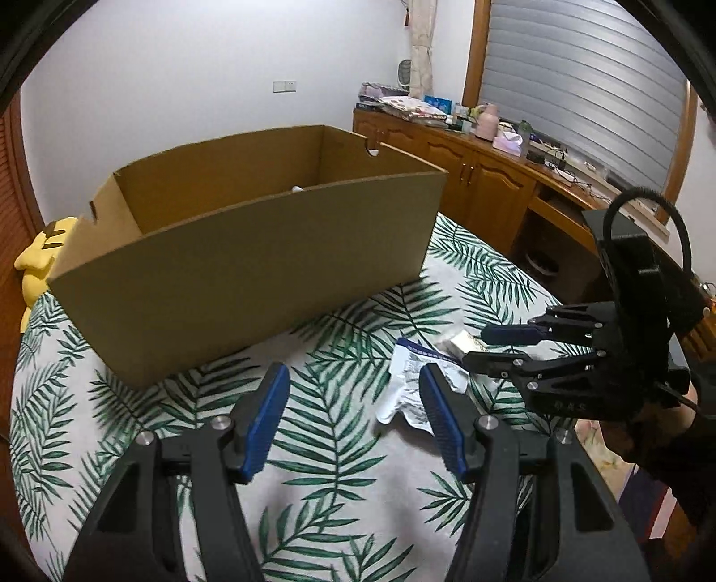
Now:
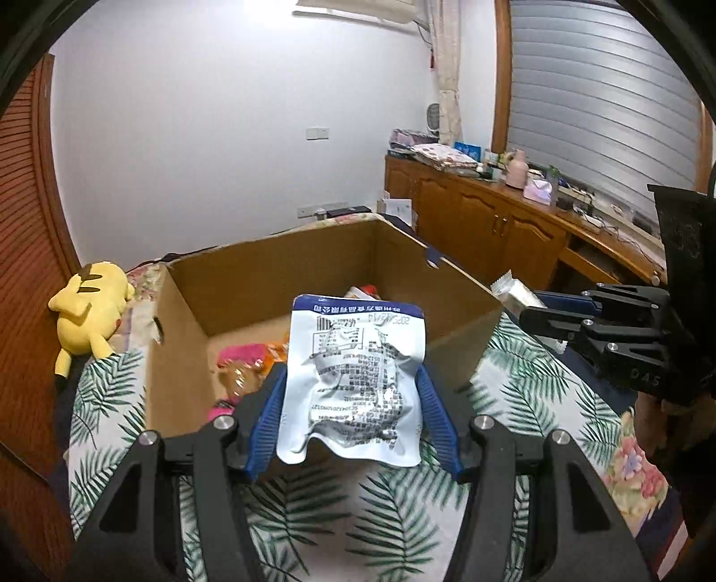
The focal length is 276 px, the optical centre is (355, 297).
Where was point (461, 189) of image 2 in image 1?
[429, 138]
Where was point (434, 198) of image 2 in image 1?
[401, 148]
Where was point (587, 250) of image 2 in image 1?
[558, 201]
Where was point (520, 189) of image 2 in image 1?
[490, 141]
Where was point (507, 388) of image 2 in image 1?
[463, 287]
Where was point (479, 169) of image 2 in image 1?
[448, 121]
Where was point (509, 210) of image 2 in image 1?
[478, 159]
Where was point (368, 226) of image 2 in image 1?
[313, 131]
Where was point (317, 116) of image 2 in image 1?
[285, 70]
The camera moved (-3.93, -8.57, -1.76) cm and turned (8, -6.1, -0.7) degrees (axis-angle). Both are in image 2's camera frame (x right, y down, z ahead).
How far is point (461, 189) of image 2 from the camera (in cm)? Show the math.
Same point in image 1: (429, 138)
Lens distortion: too large to triangulate
Estimated depth ~ 151.3 cm
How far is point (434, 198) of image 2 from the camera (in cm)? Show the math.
Same point in image 1: (401, 148)
Lens distortion: too large to triangulate
Estimated depth ~ 175.9 cm
